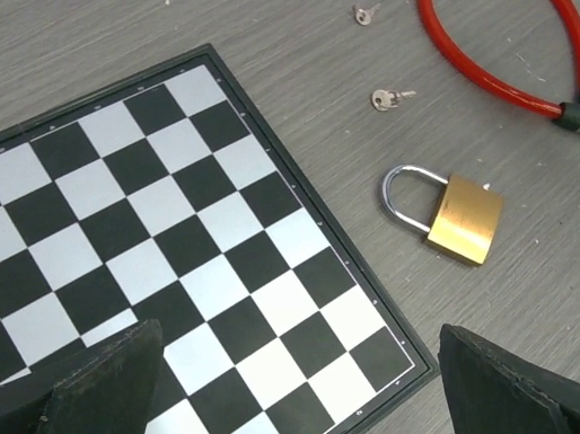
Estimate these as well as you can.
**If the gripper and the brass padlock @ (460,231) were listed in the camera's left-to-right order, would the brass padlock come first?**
no

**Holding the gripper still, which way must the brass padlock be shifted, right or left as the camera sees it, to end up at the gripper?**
left

